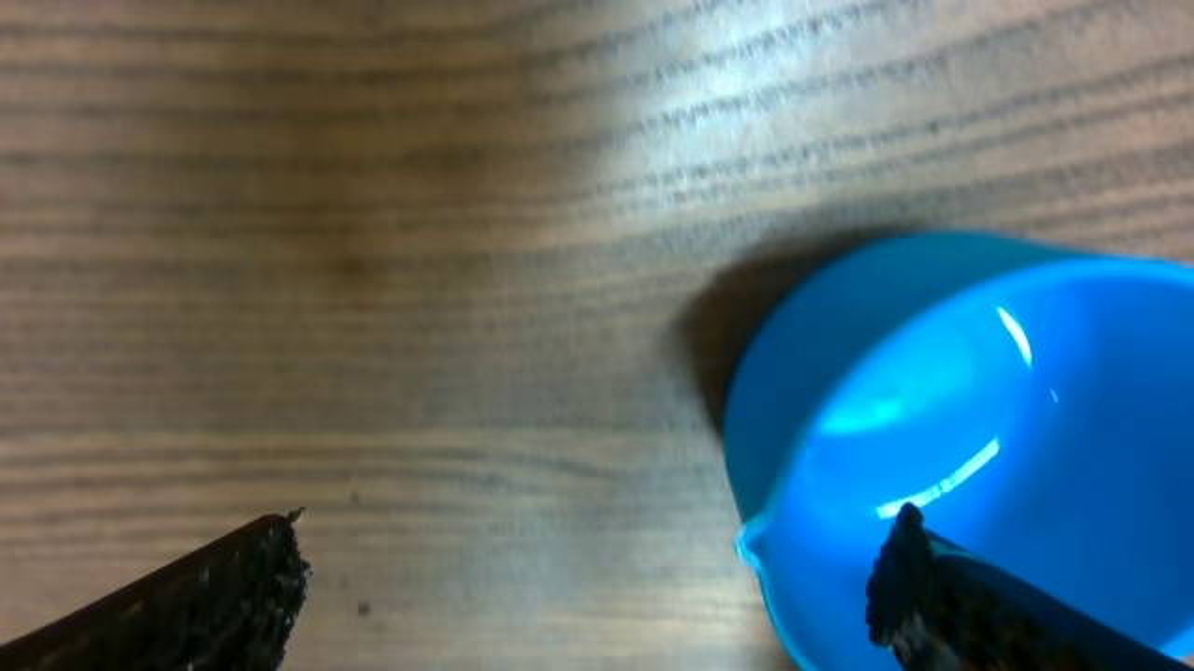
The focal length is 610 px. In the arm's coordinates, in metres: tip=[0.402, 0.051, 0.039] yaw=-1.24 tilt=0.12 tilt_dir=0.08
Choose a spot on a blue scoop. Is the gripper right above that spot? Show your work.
Blue scoop: at (963, 381)
Where the gripper would land: (588, 417)
Gap right in the picture ≈ 0.084 m
Gap up in the picture ≈ 0.011 m
Picture right, in the arm's axes = (cos(yaw), sin(yaw)) = (cos(-1.24), sin(-1.24)) = (0.325, -0.946)
Picture up, in the arm's axes = (-sin(yaw), cos(yaw)) = (0.946, 0.325)
Move = gap right × picture right + gap up × picture up = 0.084 × (0.325, -0.946) + 0.011 × (0.946, 0.325) = (0.038, -0.076) m
Target = tip + move = (0.402, 0.051) + (0.038, -0.076) = (0.440, -0.025) m
Length of the move = √(0.038² + (-0.076)²) = 0.085 m
Lined up (within 0.02 m)? 0.085 ≥ 0.02, so no
